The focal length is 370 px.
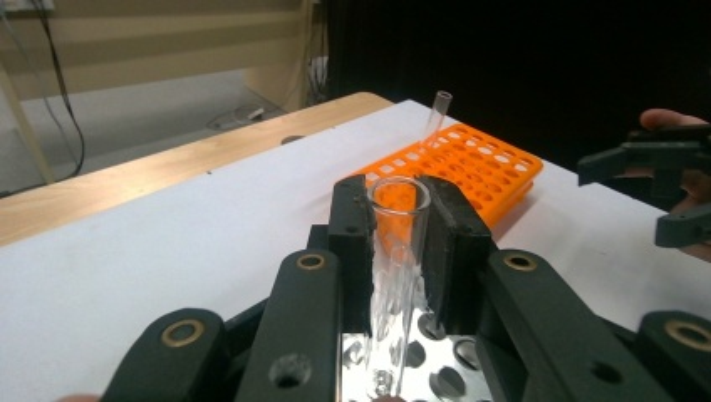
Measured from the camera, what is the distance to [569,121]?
1.02 metres

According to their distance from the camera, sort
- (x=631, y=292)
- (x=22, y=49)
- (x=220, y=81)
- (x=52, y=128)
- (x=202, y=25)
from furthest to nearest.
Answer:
(x=220, y=81)
(x=202, y=25)
(x=52, y=128)
(x=22, y=49)
(x=631, y=292)

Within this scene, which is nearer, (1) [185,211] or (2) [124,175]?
(1) [185,211]

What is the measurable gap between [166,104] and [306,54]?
768 millimetres

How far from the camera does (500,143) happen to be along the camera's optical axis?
454mm

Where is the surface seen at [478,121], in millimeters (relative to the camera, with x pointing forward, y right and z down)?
(1220, 414, -268)

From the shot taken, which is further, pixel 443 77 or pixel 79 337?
pixel 443 77

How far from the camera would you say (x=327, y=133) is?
0.52m

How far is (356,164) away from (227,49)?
1.39 metres

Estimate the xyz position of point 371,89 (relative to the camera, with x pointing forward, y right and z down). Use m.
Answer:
(1.486, 0.066, -0.456)

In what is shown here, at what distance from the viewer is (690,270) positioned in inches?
14.96

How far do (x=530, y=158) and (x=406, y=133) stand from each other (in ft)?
0.61

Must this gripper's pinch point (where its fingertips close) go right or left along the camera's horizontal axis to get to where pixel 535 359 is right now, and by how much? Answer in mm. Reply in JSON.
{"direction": "right", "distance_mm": 17}

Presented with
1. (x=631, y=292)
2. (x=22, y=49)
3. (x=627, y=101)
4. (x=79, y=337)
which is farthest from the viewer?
(x=22, y=49)

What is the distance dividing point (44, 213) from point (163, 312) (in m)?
0.20

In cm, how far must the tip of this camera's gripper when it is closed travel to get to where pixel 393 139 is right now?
43.0

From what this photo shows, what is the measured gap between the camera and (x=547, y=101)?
3.418ft

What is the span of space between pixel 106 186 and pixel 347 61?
122.9 cm

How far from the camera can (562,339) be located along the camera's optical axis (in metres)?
0.05

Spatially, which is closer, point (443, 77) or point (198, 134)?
point (443, 77)

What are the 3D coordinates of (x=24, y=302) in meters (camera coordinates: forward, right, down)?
(0.260, -0.238, 0.073)

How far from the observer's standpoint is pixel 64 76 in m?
1.21

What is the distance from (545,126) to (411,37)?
55.3cm

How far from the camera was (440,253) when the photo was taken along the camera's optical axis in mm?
84

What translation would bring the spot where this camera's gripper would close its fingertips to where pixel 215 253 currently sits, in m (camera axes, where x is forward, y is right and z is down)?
(0.206, -0.132, 0.039)

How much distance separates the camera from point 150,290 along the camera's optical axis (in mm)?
281

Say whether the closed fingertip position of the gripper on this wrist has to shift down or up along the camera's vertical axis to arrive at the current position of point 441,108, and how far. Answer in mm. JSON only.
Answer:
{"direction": "up", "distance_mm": 104}
